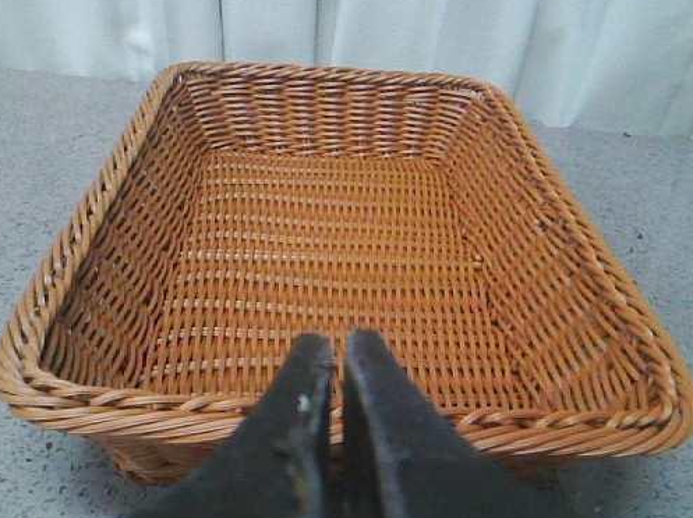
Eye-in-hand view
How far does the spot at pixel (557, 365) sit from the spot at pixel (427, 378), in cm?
5.6 cm.
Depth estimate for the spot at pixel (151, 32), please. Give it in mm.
583 mm.
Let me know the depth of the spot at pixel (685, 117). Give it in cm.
61.2 cm.
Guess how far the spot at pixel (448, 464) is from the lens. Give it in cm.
7.2 cm.
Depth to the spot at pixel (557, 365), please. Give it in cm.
30.3 cm.
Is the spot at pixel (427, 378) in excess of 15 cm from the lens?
Yep.
